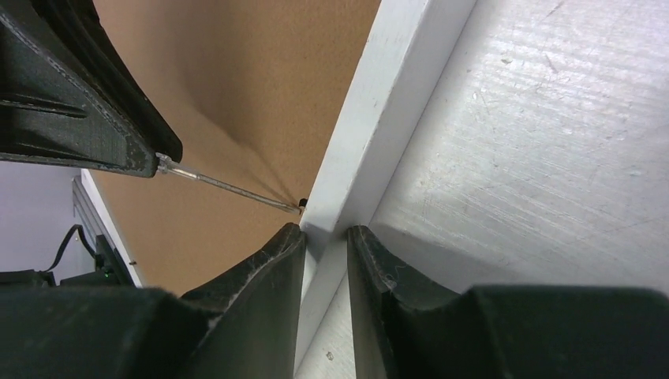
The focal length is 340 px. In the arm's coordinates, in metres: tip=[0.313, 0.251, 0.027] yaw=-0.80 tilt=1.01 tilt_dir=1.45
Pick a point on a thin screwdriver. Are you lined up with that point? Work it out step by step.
Thin screwdriver: at (168, 166)
Going straight down, the gripper lands at: (325, 231)
Error right in the picture ≈ -0.066 m
Error up in the picture ≈ 0.027 m
Picture right, in the arm's axes = (cos(yaw), sin(yaw)) = (cos(-0.80), sin(-0.80)) = (0.697, -0.717)
Picture up, in the arm's axes = (-sin(yaw), cos(yaw)) = (0.717, 0.697)
Move = error right × picture right + error up × picture up = -0.066 × (0.697, -0.717) + 0.027 × (0.717, 0.697) = (-0.027, 0.066) m
New position = tip + move = (0.313, 0.251) + (-0.027, 0.066) = (0.286, 0.317) m
Distance to move = √((-0.027)² + 0.066²) = 0.071 m
Lined up (within 0.02 m)? 0.071 ≥ 0.02, so no
